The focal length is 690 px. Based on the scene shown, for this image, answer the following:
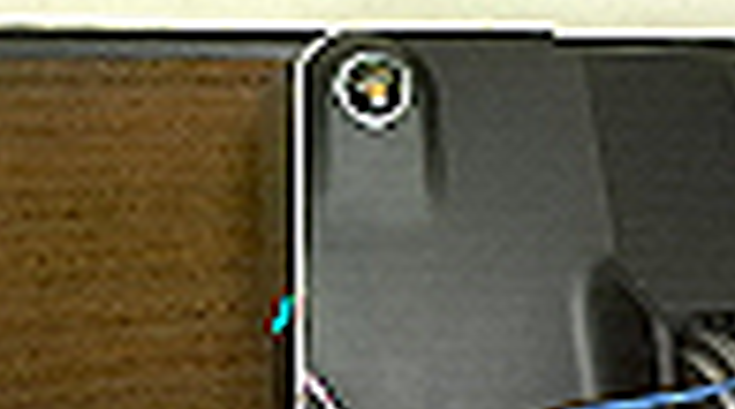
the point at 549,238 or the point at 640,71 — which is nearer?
the point at 549,238

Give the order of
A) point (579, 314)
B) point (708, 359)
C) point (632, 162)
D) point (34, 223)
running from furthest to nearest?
point (34, 223) > point (632, 162) > point (579, 314) > point (708, 359)

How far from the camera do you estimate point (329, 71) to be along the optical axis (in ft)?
1.57

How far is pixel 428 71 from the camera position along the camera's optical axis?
496 mm

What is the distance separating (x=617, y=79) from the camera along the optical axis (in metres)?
0.56

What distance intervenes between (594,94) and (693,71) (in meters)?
0.11

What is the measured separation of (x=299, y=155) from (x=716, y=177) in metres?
0.34

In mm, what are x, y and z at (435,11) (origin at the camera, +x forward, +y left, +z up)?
(812, -83, 233)

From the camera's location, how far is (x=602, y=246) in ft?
1.56

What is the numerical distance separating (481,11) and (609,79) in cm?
30.1

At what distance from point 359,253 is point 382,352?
65 millimetres

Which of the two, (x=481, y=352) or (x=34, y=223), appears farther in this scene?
(x=34, y=223)

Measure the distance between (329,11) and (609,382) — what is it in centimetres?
52.8

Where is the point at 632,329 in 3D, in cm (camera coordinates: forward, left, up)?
(43.6, -17.3, -8.2)

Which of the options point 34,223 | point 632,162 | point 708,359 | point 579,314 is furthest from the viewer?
point 34,223

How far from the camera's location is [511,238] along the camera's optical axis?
471 mm

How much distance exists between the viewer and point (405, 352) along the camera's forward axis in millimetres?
444

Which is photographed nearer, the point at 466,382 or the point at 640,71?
the point at 466,382

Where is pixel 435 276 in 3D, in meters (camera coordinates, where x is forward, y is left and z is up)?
(0.459, -0.046, -0.048)

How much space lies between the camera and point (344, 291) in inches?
17.78

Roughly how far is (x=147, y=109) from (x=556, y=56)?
1.347 feet

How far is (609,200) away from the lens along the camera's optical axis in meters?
0.52

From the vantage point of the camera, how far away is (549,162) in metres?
0.49
